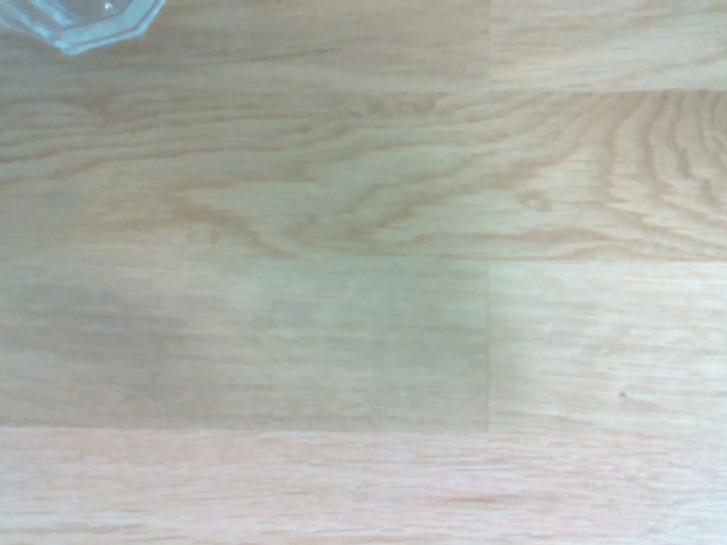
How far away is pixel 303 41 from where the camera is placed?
0.208m

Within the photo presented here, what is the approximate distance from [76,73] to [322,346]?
0.111m

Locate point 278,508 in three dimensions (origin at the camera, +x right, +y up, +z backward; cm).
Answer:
(-2.5, -7.1, -20.3)

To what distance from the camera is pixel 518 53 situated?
0.679ft

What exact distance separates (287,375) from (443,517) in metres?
0.061

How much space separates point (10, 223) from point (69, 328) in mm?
36

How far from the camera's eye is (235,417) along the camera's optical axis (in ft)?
0.671

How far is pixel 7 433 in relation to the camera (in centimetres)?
20.5

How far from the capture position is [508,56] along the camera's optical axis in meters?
0.207

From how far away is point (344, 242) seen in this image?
20.5 cm

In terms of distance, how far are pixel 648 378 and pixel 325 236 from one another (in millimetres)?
103

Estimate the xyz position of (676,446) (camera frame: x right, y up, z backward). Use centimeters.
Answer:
(9.0, -5.2, -20.1)

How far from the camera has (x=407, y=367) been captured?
20.3 centimetres

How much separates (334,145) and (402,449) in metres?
0.092

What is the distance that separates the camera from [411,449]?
20.3 centimetres

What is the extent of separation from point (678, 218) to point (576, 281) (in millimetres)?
35

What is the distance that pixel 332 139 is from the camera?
0.206m

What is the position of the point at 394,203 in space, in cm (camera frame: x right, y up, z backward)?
(0.9, 1.9, -20.5)
